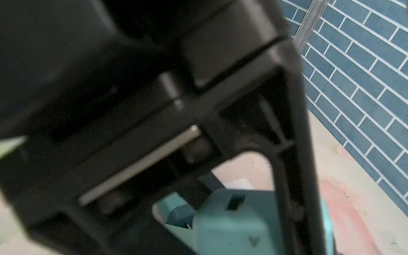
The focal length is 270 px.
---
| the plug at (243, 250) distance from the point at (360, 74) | 0.728 m. |
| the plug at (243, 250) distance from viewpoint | 0.073 m. |
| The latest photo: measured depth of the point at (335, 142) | 0.661 m. |
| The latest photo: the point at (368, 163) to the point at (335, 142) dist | 0.097 m. |
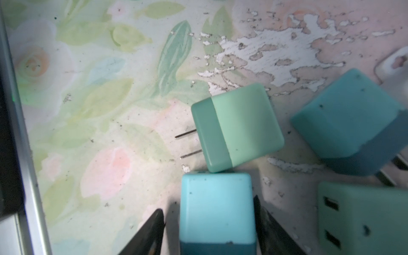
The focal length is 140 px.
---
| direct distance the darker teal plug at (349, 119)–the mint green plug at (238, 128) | 0.058 m. |
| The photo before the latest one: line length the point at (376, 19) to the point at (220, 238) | 0.756 m. |
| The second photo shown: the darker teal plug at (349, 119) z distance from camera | 0.077 m. |
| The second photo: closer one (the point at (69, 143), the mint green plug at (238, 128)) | The mint green plug at (238, 128). |
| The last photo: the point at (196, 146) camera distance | 0.109 m. |
